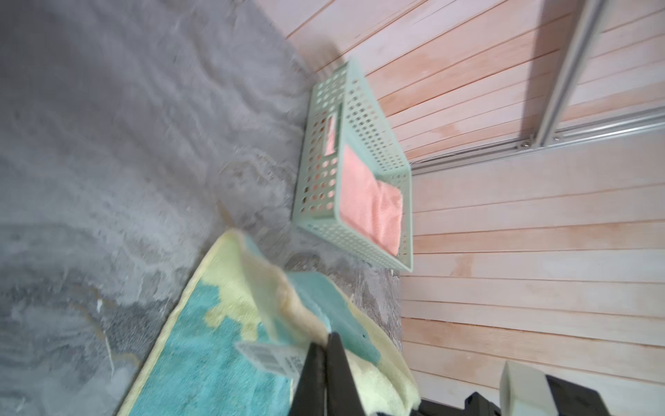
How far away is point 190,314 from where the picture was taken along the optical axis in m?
0.21

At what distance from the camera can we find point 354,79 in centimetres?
38.1

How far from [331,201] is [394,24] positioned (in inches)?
11.11

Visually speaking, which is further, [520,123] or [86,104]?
[520,123]

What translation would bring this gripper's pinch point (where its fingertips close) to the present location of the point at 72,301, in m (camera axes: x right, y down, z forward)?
(-0.162, 0.001, 0.055)

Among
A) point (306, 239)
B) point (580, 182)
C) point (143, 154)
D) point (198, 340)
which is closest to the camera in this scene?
point (143, 154)

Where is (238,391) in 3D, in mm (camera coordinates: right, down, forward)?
(-89, 169, 238)

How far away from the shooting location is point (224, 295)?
0.23m

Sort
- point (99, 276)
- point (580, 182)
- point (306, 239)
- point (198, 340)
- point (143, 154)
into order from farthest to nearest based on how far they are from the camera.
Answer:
point (580, 182), point (306, 239), point (198, 340), point (143, 154), point (99, 276)

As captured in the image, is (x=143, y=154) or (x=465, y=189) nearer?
(x=143, y=154)

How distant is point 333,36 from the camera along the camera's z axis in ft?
1.21

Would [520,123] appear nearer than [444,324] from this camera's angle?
Yes

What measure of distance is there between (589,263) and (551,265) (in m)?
0.07

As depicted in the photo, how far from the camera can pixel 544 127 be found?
52.5cm

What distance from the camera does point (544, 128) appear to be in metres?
0.53

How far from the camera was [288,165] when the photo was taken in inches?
13.21

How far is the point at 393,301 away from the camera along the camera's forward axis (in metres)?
0.64

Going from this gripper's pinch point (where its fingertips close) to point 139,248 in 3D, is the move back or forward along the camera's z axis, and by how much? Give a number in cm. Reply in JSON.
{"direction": "forward", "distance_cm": 8.7}

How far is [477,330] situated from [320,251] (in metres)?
0.55

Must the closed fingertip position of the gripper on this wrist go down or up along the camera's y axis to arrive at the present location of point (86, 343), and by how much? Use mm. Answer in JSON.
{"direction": "down", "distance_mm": 28}

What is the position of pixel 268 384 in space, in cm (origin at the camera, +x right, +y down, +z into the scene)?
(-6.6, 18.4, 26.9)

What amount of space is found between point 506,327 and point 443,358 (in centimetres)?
18.3

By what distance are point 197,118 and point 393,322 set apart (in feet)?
2.02

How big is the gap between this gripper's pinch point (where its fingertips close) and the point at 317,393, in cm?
2.9

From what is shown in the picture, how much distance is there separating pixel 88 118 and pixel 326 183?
8.66 inches

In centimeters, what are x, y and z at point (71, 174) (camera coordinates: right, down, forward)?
(-16.9, -2.5, 15.4)

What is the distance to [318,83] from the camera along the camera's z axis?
1.396 feet
